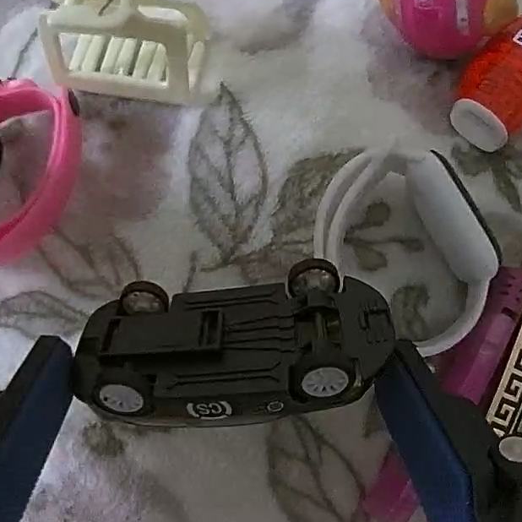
Input: How wide is the black toy car where the fingers would close on it, in cm?
Output: 3.2 cm.
Input: Out of the pink wristband at (x=0, y=244) and the black toy car, which is closer in?
Output: The black toy car.
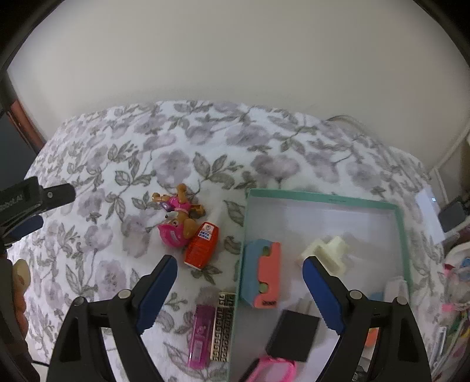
Input: How wide is the small bottle at (x=201, y=247) where the fingers would close on it, in cm?
Output: 2.5 cm.
